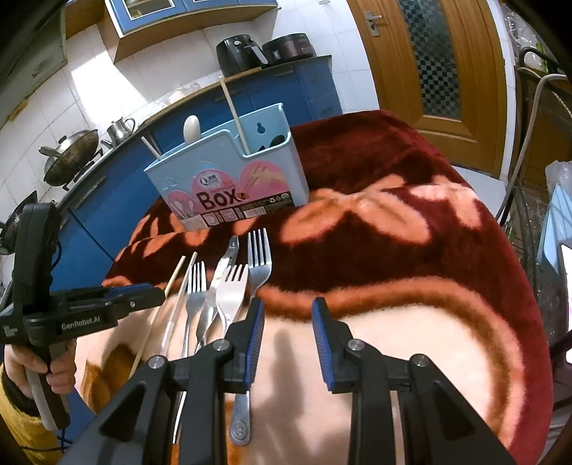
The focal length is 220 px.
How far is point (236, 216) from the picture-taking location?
0.262 m

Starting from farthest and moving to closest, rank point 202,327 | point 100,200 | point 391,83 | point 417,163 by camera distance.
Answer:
point 391,83 → point 100,200 → point 417,163 → point 202,327

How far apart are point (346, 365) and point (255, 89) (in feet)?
3.536

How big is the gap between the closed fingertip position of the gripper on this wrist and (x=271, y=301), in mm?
39

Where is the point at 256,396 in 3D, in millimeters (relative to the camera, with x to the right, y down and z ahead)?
(-19, 96, 118)

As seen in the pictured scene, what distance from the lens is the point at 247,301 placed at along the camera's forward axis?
0.171 m

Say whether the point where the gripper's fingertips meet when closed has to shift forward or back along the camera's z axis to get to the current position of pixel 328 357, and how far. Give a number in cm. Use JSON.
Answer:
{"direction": "back", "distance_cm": 5.3}

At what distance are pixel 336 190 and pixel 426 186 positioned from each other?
11.3 cm

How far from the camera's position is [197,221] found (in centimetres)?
27.8

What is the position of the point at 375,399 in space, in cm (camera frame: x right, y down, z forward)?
(2.8, 4.7, 5.2)

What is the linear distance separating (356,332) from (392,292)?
0.123 ft

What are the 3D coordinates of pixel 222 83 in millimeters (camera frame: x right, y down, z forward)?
(-76, -195, 197)

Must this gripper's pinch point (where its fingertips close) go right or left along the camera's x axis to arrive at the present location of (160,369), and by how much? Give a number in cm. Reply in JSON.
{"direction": "left", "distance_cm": 4.6}

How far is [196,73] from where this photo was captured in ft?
3.123

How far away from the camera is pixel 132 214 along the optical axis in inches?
24.58

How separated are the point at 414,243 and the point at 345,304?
76 mm

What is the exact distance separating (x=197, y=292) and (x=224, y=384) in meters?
0.151

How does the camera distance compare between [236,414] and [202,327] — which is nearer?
[236,414]

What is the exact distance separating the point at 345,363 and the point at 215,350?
5.0 cm

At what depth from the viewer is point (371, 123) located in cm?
33.0

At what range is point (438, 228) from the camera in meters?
0.153

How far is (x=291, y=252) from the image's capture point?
0.194 meters

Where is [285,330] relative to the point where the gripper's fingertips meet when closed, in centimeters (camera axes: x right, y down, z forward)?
(-0.2, 2.0, 1.6)

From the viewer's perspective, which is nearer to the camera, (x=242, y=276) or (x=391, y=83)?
(x=242, y=276)

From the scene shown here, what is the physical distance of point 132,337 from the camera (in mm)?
189

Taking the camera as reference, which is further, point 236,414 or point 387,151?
point 387,151

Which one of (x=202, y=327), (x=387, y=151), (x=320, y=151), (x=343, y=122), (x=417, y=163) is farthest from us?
(x=343, y=122)
